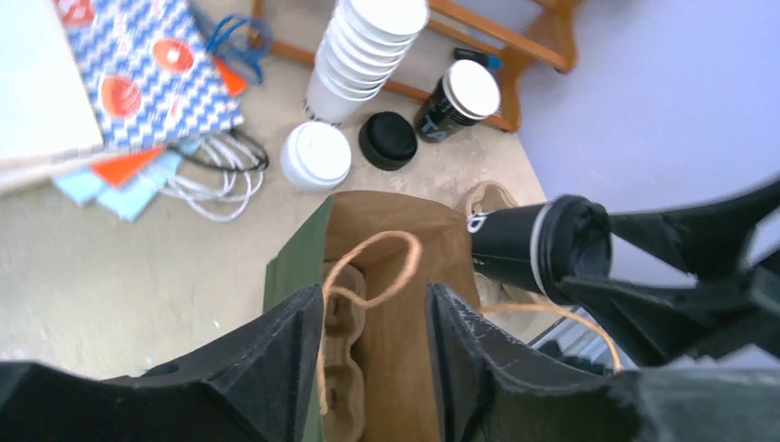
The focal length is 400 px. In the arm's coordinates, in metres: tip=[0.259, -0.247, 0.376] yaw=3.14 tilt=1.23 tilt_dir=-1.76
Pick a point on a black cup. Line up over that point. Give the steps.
Black cup: pixel (540, 243)
Where the gripper would land: (237, 344)
Gap right in the image ≈ 0.164 m
Gap up in the image ≈ 0.061 m
Image right, in the arm's axes = (cos(yaw), sin(yaw)) = (cos(3.14), sin(3.14)) = (-1.000, 0.002)
Image up, in the arm's axes = (-sin(yaw), cos(yaw)) = (-0.002, -1.000)
Move = gap right × image right + gap up × image up = 0.164 × (-1.000, 0.002) + 0.061 × (-0.002, -1.000) = (-0.164, -0.061) m
New position = tip + move = (0.259, -0.247) + (-0.164, -0.061) = (0.095, -0.308) m
Distance to move = √((-0.164)² + (-0.061)²) = 0.175 m
Lined up already (within 0.02 m)? 0.175 ≥ 0.02, so no
